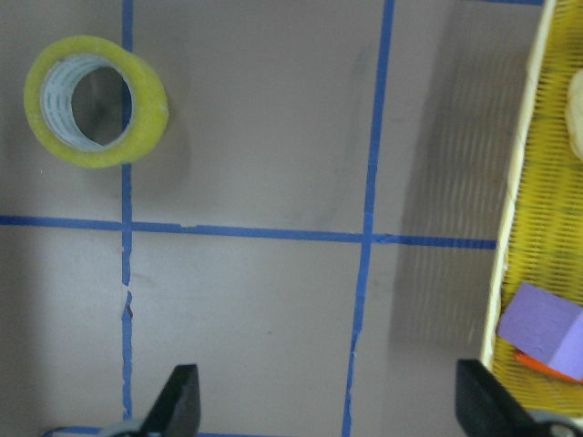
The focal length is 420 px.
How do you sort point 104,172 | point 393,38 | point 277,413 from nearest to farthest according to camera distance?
point 393,38
point 104,172
point 277,413

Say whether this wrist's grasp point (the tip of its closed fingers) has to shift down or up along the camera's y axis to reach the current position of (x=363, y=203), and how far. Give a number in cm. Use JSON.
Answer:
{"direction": "up", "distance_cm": 7.5}

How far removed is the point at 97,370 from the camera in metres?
0.46

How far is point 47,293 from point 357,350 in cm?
33.6

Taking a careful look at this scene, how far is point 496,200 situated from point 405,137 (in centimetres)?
11.4

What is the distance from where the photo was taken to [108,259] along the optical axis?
17.34 inches

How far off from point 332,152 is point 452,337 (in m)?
0.24

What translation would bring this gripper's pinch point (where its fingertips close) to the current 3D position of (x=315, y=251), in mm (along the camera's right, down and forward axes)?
(12, -25, 278)

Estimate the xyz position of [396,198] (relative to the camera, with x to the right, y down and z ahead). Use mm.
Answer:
(105, -22, 427)

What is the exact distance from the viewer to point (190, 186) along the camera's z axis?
1.397 feet

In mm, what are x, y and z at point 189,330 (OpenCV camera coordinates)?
(-111, 119, 455)

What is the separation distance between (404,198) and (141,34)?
0.982 feet

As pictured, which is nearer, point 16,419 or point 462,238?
point 462,238

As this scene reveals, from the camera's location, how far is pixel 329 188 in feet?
1.40

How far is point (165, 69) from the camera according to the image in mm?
405

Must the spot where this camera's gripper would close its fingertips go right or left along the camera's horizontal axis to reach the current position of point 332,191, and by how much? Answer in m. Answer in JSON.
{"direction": "right", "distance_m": 0.028}

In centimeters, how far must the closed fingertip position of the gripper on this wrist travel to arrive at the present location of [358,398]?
34.6

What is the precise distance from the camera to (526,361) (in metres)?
0.43

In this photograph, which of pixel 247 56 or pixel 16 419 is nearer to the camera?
pixel 247 56

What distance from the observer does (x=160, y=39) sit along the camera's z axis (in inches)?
15.74

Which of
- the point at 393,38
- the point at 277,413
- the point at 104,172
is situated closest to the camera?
the point at 393,38

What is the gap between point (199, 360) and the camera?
462 millimetres

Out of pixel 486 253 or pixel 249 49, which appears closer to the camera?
pixel 249 49

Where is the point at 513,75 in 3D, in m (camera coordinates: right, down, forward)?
(0.212, -0.139, 0.405)

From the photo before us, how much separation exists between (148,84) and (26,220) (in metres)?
0.20

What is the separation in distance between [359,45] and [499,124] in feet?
0.52

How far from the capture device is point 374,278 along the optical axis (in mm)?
444
